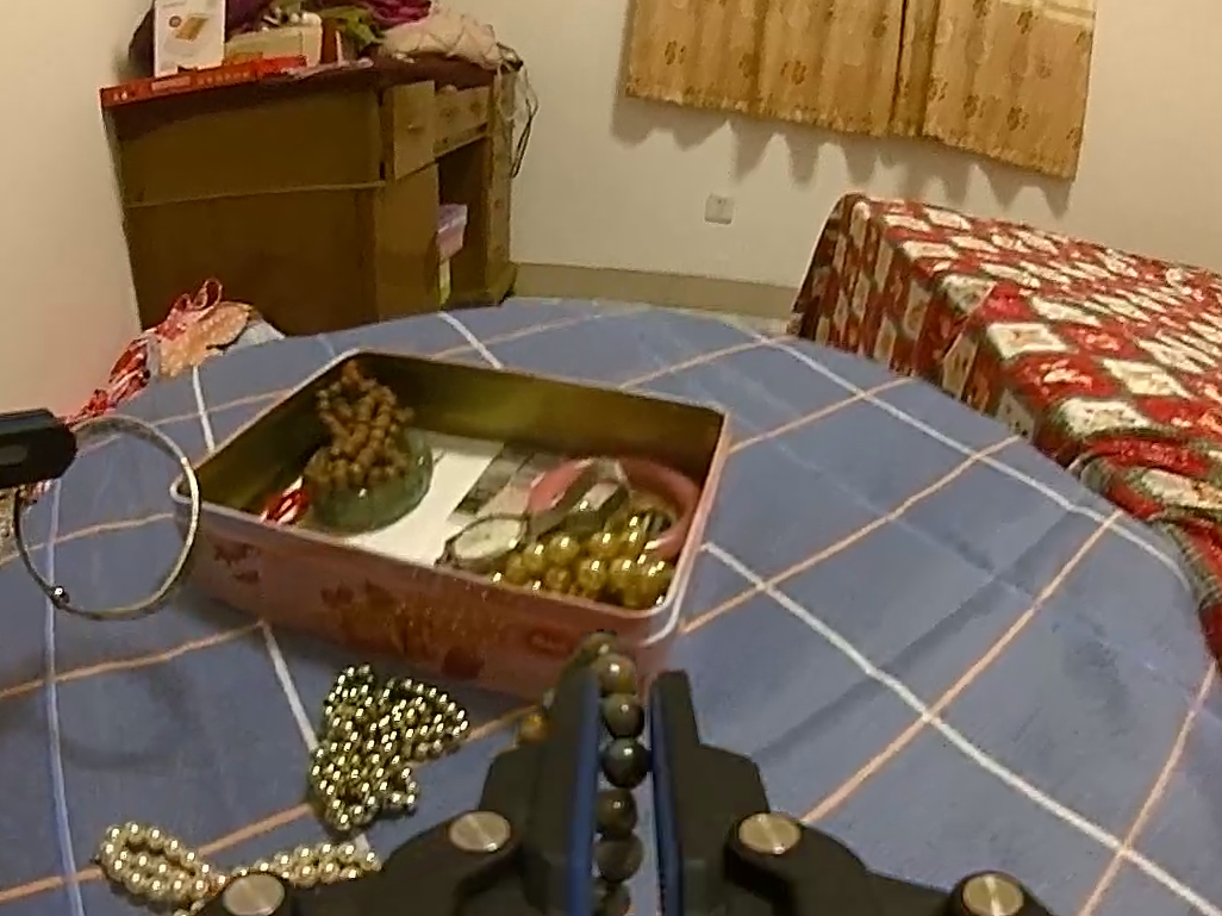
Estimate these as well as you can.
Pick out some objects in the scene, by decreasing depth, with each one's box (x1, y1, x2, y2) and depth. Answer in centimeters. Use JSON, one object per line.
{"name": "wooden desk", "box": [105, 62, 516, 334], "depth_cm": 113.0}
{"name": "pink bangle", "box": [528, 459, 700, 560], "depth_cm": 34.6}
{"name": "pink metal tin box", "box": [191, 351, 730, 699], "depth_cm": 23.1}

